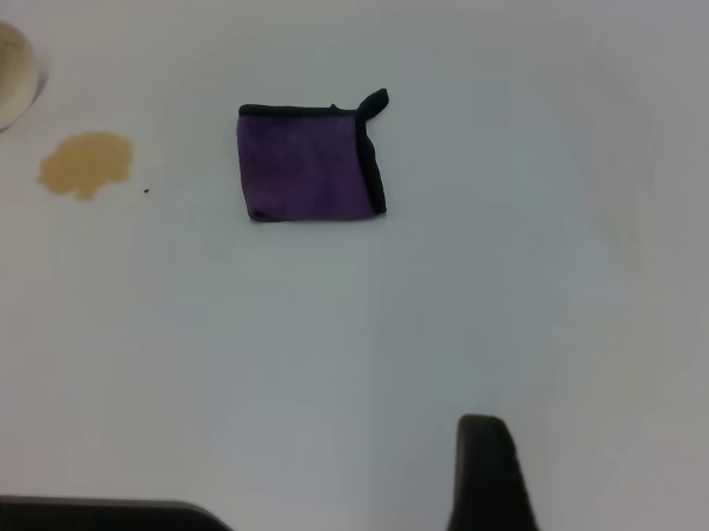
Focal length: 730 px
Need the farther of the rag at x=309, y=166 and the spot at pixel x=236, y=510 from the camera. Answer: It would be the rag at x=309, y=166.
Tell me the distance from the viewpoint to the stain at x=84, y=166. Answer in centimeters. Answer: Depth: 60.4 cm.
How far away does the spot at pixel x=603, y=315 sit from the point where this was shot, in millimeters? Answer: The depth is 540 mm.
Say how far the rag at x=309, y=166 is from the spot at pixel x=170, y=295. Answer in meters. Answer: They're about 0.154 m apart.
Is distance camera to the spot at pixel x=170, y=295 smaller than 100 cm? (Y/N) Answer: Y
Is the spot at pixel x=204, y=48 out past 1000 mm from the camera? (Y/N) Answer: N
